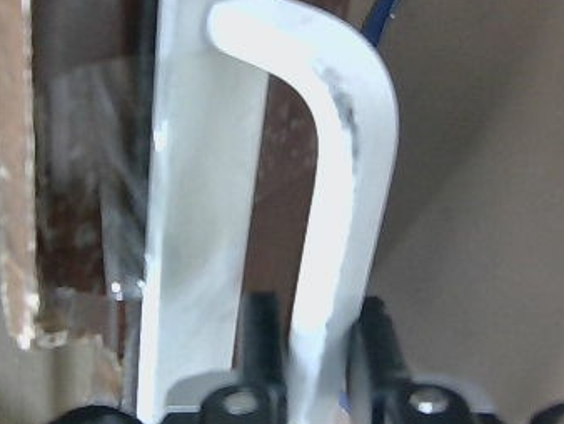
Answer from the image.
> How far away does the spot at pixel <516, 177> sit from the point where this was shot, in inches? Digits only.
10.9
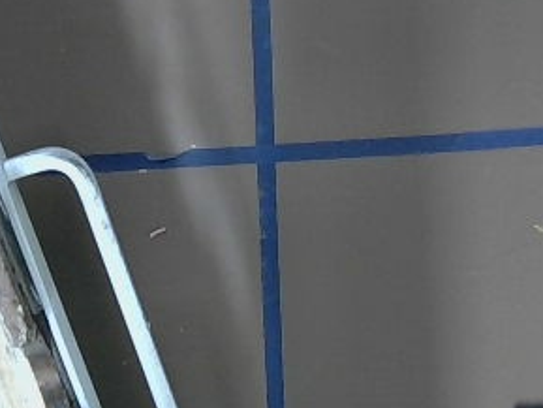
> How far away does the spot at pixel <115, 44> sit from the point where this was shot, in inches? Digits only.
17.8
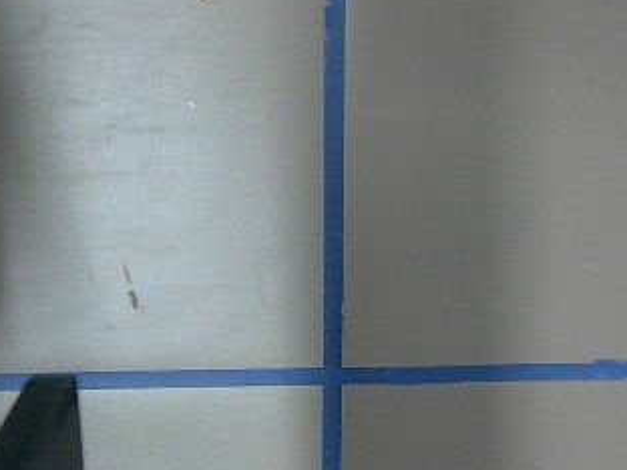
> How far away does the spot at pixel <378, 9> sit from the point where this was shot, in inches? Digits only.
17.1
